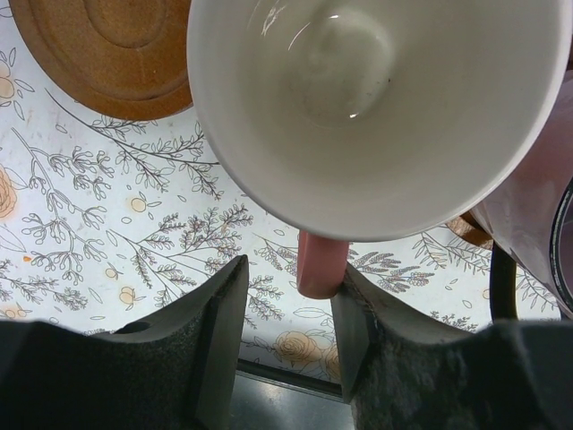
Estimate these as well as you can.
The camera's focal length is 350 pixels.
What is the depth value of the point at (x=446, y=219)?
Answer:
3.5 inches
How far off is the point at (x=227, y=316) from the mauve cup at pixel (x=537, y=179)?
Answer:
4.3 inches
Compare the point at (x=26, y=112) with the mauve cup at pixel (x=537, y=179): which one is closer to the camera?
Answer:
the mauve cup at pixel (x=537, y=179)
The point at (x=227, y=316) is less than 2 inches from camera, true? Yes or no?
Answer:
no
